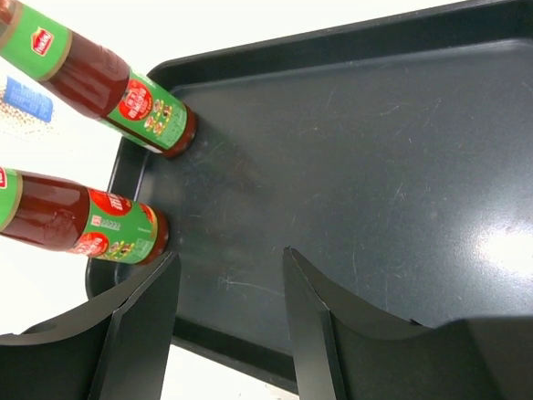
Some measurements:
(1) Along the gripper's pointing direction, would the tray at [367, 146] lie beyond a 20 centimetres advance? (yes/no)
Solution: no
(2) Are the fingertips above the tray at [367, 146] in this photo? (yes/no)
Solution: no
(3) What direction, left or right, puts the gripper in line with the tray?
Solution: right
